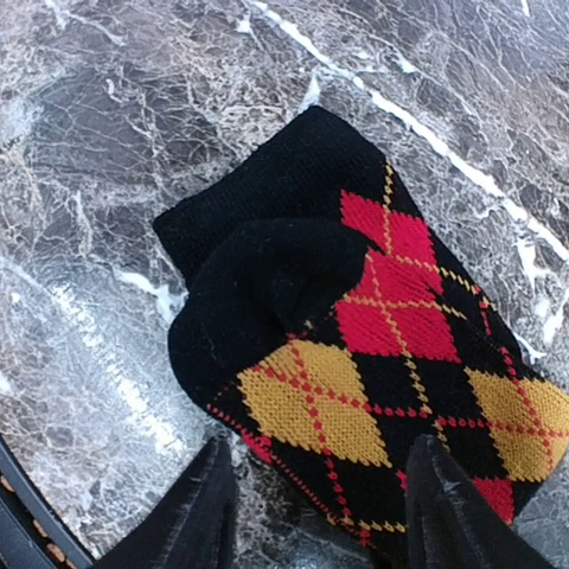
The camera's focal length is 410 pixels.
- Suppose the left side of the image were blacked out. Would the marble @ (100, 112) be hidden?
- yes
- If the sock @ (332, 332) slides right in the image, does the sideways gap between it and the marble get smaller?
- no
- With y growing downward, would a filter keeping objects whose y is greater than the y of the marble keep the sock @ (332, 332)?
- yes
